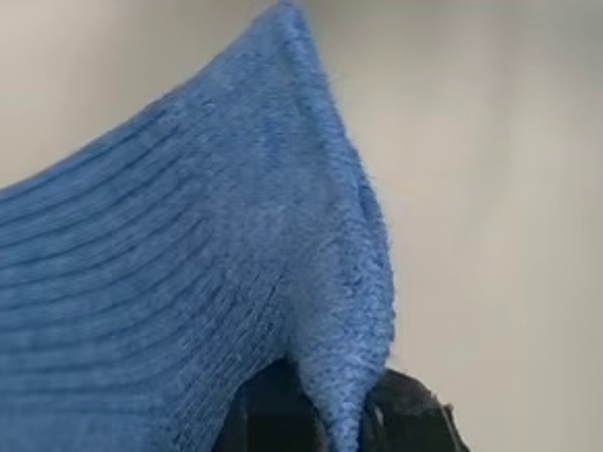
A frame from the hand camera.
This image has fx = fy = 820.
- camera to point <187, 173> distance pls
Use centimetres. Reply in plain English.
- Approximately 11.7 centimeters.
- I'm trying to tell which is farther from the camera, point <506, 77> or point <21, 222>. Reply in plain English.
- That would be point <506, 77>.
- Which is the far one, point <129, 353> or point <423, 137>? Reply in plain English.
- The more distant is point <423, 137>.
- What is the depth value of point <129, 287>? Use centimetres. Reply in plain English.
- I'd estimate 12.1 centimeters.
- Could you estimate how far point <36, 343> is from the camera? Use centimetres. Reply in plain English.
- 12.4 centimeters or so.
